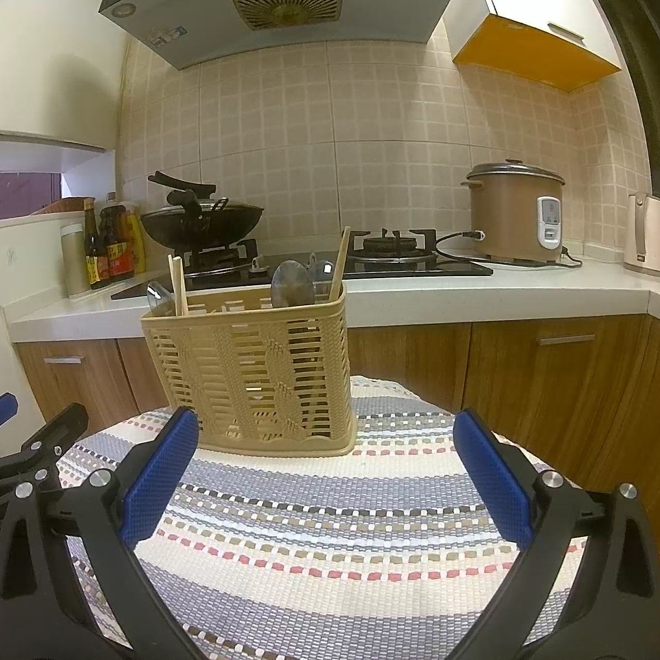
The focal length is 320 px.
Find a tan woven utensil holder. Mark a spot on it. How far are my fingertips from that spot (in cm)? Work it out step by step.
Where the fingertips would meet: pixel (330, 413), depth ≈ 12.9 cm
Tan woven utensil holder: pixel (262, 373), depth ≈ 24.7 cm
Forward = object depth - fingertip depth = 24.7 - 12.9 = 11.8 cm
Right of the fingertips ≈ -5.3 cm
Down from the fingertips ≈ 0.1 cm
Distance = sqrt(forward^2 + right^2 + down^2) = sqrt(11.8^2 + (-5.3)^2 + 0.1^2) = 12.9 cm
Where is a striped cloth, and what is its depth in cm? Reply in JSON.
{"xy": [376, 552], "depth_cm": 17.2}
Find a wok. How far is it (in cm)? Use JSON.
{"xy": [194, 220], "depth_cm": 56.7}
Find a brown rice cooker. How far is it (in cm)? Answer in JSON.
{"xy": [516, 197], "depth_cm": 58.5}
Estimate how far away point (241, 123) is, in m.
0.843
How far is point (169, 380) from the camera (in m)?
0.268
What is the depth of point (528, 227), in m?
0.591
